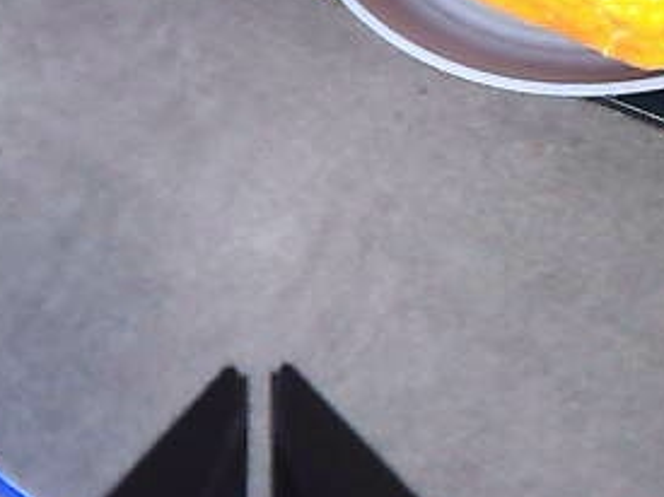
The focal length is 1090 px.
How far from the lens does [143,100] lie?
1.218 ft

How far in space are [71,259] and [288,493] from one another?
287 mm

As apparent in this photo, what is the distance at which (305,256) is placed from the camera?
34.2cm

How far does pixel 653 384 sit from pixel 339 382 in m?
0.088

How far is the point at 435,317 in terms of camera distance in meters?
0.325

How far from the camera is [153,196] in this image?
36.4 centimetres

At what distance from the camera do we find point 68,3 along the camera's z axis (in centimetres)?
38.9

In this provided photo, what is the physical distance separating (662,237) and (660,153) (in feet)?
0.078

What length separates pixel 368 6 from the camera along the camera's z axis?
1.036 feet

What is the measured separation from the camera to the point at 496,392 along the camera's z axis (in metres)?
0.317

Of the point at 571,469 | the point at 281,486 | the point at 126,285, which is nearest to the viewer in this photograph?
the point at 281,486

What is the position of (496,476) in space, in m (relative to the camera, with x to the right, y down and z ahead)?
(0.045, 0.062, 0.314)

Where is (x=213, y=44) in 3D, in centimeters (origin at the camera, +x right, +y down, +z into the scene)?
(-4.0, -7.0, 36.5)

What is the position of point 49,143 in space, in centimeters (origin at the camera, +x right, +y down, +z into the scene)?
(-10.1, -3.7, 38.2)

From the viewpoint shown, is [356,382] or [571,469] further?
[356,382]

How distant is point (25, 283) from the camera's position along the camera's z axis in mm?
377

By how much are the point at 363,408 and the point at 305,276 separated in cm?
4.4

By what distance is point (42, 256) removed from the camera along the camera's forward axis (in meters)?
0.377

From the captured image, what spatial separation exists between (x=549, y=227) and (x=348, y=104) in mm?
74

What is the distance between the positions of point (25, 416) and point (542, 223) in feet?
0.600

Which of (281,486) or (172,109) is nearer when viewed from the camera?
(281,486)

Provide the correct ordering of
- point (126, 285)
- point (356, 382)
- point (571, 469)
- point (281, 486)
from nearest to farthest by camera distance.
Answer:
1. point (281, 486)
2. point (571, 469)
3. point (356, 382)
4. point (126, 285)

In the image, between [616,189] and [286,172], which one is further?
[286,172]
